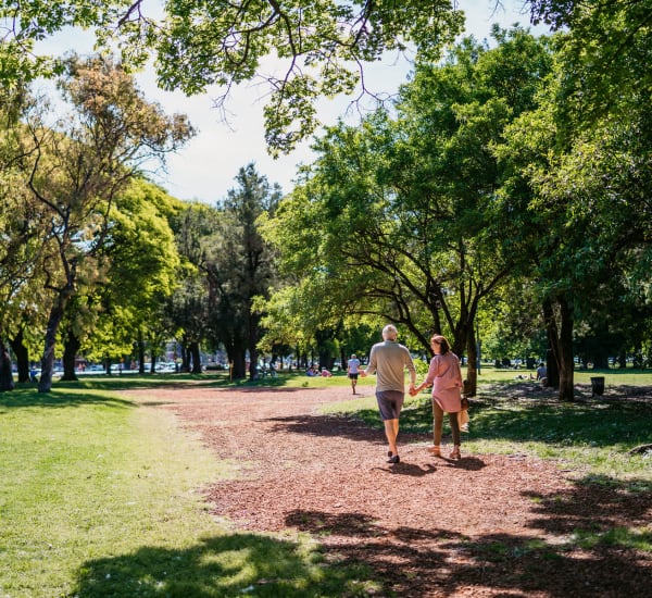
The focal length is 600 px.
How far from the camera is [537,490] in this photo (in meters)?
7.56

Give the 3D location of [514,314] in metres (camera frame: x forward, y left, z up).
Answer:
(27.75, -8.75, -0.73)

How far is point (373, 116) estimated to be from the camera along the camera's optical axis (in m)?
18.4

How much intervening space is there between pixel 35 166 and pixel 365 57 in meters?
19.0

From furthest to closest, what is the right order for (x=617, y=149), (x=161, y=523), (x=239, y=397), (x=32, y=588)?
1. (x=239, y=397)
2. (x=617, y=149)
3. (x=161, y=523)
4. (x=32, y=588)

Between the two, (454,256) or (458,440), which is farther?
(454,256)

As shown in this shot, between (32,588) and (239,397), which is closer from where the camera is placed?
(32,588)

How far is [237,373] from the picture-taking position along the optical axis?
49969 millimetres

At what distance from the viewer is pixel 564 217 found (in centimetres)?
1249

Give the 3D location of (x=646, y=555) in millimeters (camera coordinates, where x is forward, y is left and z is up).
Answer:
(4863, -2602, -2080)

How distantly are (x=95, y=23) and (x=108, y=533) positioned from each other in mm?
6938

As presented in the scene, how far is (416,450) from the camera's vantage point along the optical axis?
11164mm

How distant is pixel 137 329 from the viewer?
155 feet

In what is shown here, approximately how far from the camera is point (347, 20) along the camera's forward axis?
9406mm

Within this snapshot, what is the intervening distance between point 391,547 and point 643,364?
20.3 meters

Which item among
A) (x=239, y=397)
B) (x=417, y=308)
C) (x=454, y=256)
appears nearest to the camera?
(x=454, y=256)

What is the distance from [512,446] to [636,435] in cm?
239

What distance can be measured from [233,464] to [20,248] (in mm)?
20222

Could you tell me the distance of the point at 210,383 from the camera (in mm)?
45219

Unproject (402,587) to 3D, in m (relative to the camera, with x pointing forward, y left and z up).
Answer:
(4.57, -0.58, -2.20)

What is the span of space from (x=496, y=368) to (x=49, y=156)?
65224 millimetres

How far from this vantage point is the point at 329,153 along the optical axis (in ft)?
63.5

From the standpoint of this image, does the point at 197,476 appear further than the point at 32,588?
Yes
